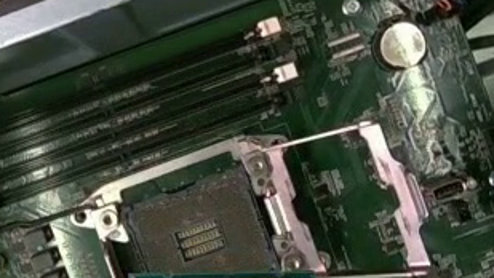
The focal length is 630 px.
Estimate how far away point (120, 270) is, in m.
0.283
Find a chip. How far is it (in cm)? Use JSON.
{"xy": [203, 227], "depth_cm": 28.2}
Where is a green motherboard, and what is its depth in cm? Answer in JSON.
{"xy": [0, 173], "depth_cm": 28.4}
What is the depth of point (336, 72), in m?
0.283
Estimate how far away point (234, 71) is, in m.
0.281
